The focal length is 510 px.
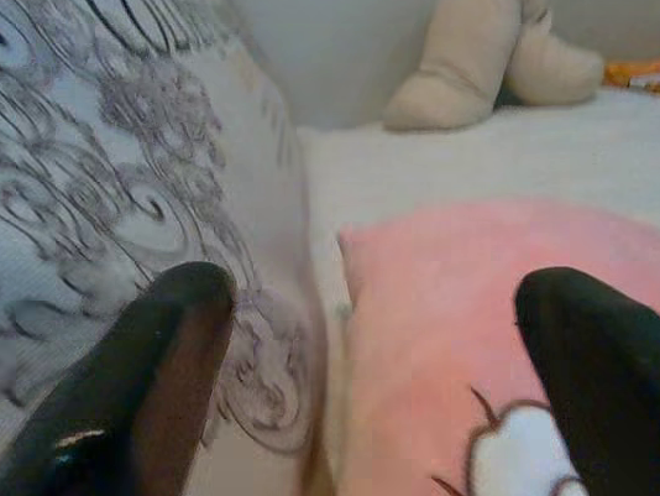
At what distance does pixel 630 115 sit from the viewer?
2.953 feet

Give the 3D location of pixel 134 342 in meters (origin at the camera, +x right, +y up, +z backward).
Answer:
(-0.028, -0.013, -0.071)

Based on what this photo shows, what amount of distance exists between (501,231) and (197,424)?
278 millimetres

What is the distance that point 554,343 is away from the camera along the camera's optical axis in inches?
3.53

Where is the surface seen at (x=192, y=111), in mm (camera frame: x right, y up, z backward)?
(-91, 89, -330)

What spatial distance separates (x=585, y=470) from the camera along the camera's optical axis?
0.266 ft

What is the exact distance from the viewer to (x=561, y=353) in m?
0.087

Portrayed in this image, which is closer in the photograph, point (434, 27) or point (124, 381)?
point (124, 381)

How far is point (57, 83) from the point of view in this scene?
209mm

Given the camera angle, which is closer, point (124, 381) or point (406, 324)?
point (124, 381)

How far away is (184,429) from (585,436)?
0.207 feet

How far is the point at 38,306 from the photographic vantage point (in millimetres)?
142

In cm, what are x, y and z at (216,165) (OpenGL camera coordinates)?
(-7.3, 5.3, -32.2)

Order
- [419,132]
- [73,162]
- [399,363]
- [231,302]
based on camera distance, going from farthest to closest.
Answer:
[419,132] > [399,363] > [73,162] > [231,302]

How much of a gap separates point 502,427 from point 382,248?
180mm

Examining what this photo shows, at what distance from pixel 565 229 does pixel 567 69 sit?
82.0cm

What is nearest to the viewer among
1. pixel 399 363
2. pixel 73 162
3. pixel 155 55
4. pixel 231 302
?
pixel 231 302

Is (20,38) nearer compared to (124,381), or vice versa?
(124,381)

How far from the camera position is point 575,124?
2.968 feet

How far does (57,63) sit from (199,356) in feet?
0.628

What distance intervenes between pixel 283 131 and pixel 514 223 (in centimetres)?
40.5

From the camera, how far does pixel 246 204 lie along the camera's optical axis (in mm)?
334

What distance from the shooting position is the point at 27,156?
17.0cm
